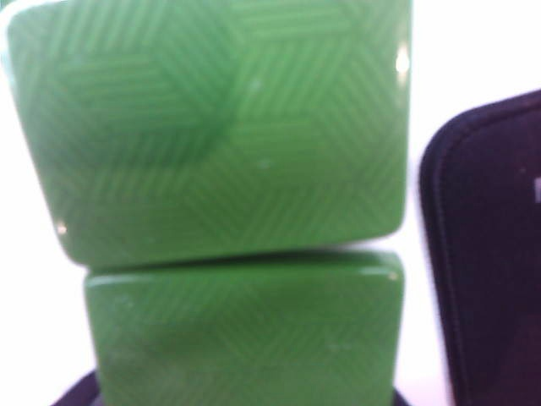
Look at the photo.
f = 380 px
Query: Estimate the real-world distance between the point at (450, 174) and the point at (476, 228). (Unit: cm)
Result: 1.6cm
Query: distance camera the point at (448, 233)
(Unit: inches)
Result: 3.6in
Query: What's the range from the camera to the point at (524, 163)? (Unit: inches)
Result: 3.4in
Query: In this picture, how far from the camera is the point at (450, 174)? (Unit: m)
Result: 0.087m
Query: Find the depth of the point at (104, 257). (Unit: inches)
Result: 1.9in
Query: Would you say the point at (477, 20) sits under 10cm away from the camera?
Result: yes
